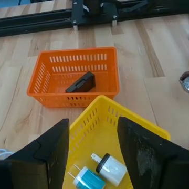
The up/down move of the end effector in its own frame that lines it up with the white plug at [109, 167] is 10.9 centimetres down.
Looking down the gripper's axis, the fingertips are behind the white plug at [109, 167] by 8.1 centimetres.
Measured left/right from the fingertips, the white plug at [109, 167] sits 2.8 centimetres right.
